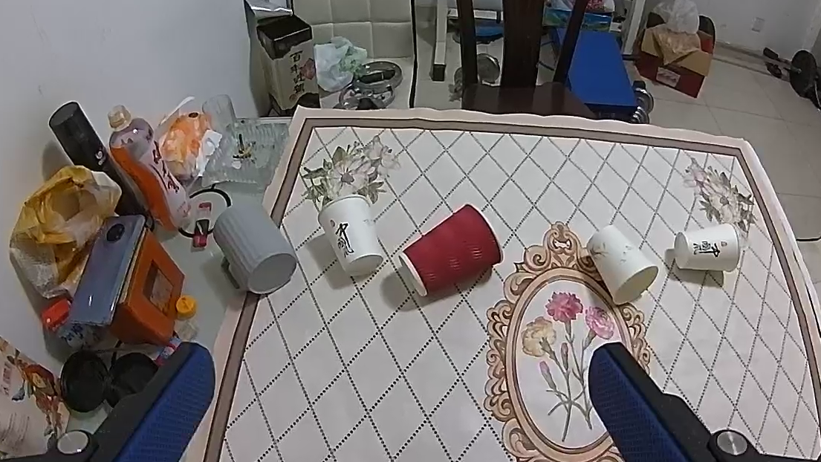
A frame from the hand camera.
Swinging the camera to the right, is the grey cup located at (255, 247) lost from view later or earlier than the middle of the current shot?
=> earlier
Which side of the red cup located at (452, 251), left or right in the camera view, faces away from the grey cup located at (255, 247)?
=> right
